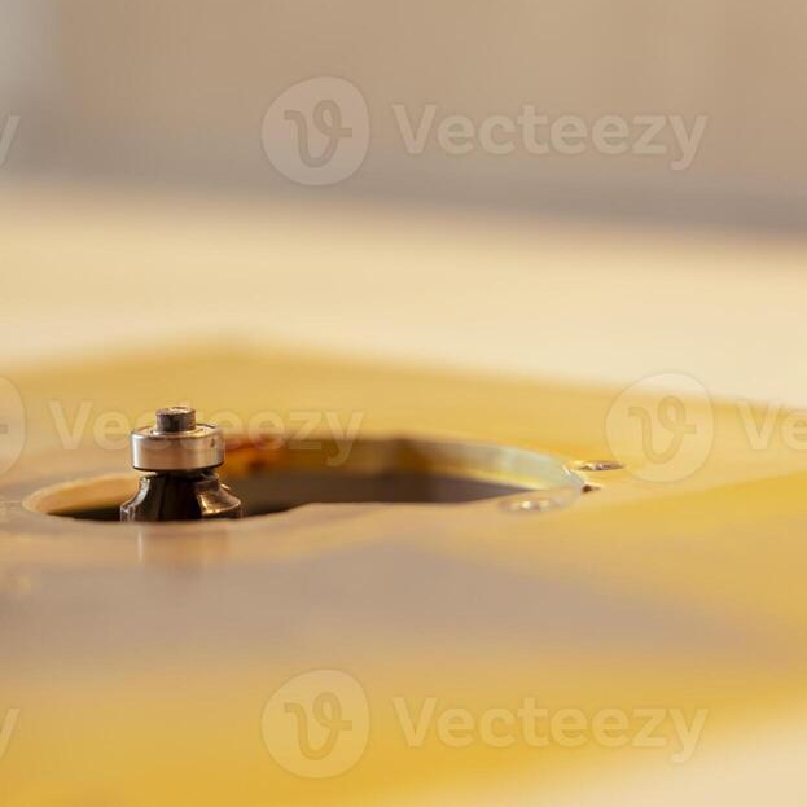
[INFO] the router bit depth value: 0.421 m.
[INFO] true width of the router bit: 0.017 m.
